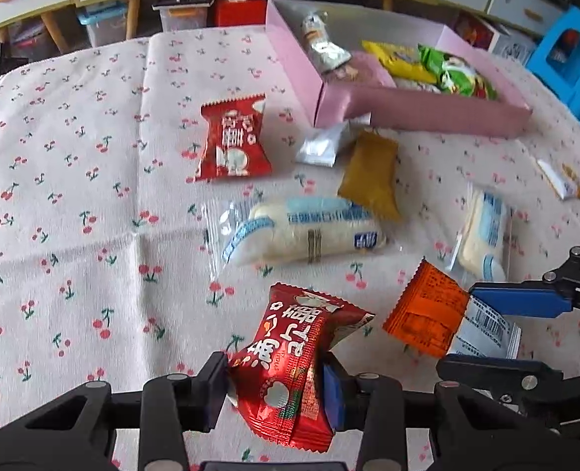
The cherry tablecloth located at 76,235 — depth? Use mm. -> ~213mm
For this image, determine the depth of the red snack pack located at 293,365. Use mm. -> ~127mm
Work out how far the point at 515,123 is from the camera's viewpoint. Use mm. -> ~333mm
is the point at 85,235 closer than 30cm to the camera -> Yes
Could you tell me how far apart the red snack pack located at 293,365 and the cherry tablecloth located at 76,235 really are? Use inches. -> ~6.7in
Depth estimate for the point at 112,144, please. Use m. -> ~0.264m
